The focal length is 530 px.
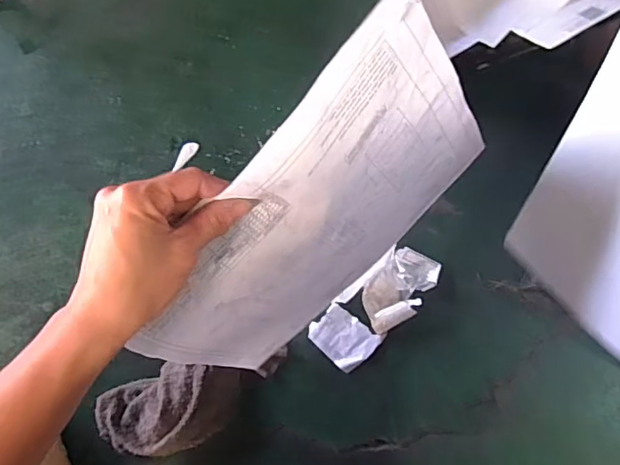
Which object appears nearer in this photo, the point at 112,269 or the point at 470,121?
the point at 112,269

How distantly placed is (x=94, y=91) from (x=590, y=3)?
558 mm

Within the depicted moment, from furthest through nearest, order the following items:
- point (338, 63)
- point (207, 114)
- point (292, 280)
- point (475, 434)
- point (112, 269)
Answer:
point (207, 114) → point (475, 434) → point (292, 280) → point (338, 63) → point (112, 269)

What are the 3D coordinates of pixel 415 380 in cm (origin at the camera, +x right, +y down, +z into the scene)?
(11.8, 16.5, 59.6)

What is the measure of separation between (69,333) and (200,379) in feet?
1.065

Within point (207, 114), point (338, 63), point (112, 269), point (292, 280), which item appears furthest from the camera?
point (207, 114)

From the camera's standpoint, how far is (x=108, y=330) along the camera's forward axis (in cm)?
28.3

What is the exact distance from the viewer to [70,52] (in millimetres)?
672

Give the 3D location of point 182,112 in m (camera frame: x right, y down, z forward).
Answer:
(-0.156, -0.147, 0.650)

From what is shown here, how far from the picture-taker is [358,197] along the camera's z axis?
38.2cm

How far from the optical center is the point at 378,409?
600 mm

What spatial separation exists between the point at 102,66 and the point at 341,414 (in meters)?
0.512

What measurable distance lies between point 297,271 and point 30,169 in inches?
16.91

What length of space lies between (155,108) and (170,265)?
40.7cm

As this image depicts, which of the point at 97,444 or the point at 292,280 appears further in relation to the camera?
the point at 97,444

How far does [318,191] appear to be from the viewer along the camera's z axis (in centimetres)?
35.1

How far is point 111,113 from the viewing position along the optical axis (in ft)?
2.146

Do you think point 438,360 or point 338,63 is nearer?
point 338,63

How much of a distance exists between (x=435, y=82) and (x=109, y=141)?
435 mm

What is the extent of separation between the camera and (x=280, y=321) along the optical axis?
1.513ft

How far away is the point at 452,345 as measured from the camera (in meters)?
0.592

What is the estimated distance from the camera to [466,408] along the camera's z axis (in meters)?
0.589

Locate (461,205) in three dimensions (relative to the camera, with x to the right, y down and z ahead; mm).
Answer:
(173, -30, 604)
